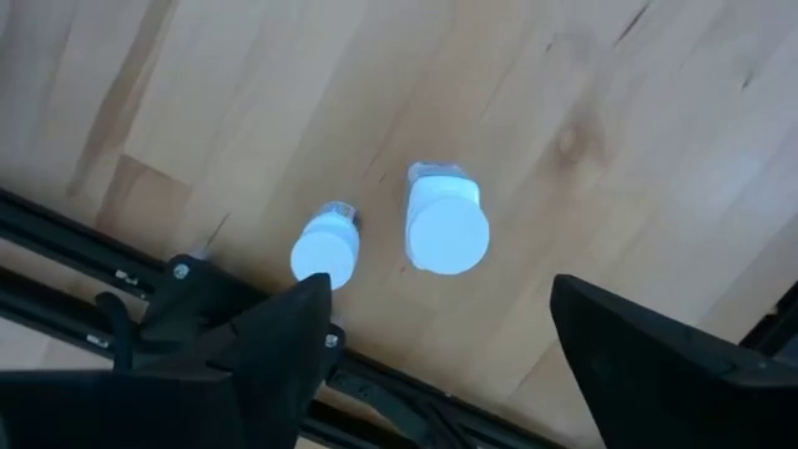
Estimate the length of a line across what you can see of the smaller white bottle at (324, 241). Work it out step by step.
Physical size ≈ 3.1 cm
Edges: (300, 236), (358, 250)
Size in pixels = √((358 − 300)² + (250 − 236)²) = 60 px
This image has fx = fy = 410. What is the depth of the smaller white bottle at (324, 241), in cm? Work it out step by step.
Depth = focal length × physical size ÷ size in pixels = 410 × 3.1 ÷ 60 = 21.2 cm
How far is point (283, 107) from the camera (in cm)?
24.9
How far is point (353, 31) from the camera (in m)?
0.24
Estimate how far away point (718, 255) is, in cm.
29.9
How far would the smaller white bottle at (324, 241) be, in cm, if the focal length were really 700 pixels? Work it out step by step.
Depth = focal length × physical size ÷ size in pixels = 700 × 3.1 ÷ 60 = 36.2 cm
